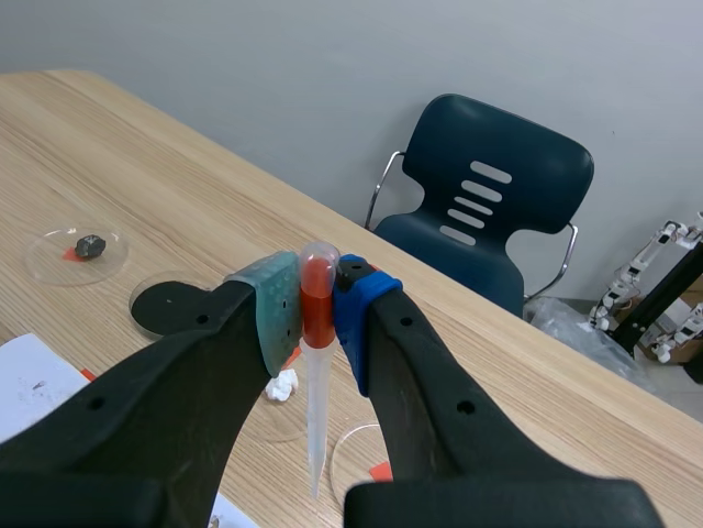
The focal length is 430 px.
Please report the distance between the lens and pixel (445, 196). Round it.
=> 116 centimetres
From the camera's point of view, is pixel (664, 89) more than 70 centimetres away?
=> yes
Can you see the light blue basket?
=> no
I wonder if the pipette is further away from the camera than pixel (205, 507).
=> yes
